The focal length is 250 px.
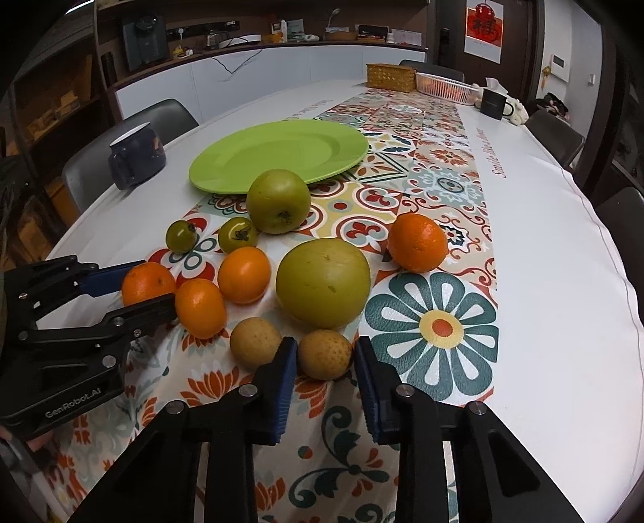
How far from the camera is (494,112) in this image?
0.529 meters

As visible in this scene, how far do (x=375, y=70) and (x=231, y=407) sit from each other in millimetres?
943

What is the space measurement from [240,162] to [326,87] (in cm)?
64.4

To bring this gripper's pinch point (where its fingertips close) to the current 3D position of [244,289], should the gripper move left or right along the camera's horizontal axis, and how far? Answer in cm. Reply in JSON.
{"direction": "left", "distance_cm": 4.9}

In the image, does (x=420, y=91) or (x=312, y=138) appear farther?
(x=420, y=91)

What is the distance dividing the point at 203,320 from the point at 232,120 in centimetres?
51.4

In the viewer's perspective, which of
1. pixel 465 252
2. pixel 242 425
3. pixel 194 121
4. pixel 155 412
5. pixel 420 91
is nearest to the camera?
pixel 242 425

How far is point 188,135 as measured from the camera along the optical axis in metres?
0.415

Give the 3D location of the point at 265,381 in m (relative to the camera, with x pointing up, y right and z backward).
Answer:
(-0.039, -0.023, -0.086)

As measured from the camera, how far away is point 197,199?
0.237 m

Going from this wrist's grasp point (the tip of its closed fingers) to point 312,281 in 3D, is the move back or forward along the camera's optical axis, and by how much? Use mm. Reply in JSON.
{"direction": "back", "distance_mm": 20}

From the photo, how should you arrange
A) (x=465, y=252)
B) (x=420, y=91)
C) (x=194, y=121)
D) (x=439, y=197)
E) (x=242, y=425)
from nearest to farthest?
(x=242, y=425) < (x=465, y=252) < (x=439, y=197) < (x=194, y=121) < (x=420, y=91)

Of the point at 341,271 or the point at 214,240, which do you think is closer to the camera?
the point at 341,271

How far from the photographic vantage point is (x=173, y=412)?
62 mm

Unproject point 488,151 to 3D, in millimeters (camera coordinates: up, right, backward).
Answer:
(220, 283, -323)

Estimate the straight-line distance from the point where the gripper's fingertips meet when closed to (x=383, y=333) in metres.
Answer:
0.033

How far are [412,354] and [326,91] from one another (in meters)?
0.780

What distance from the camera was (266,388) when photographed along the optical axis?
82 mm

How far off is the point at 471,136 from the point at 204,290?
0.512m

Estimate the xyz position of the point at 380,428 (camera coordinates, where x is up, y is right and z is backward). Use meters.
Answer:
(-0.048, 0.017, -0.066)

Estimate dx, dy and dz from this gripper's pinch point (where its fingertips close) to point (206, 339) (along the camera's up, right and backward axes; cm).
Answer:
(-0.1, -7.2, -0.3)

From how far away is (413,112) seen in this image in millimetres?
446

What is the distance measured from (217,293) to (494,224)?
24.3 centimetres

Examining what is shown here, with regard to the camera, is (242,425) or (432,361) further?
(432,361)

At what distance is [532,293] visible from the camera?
148 mm

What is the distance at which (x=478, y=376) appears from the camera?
0.379 ft

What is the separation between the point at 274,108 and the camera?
48.2 centimetres
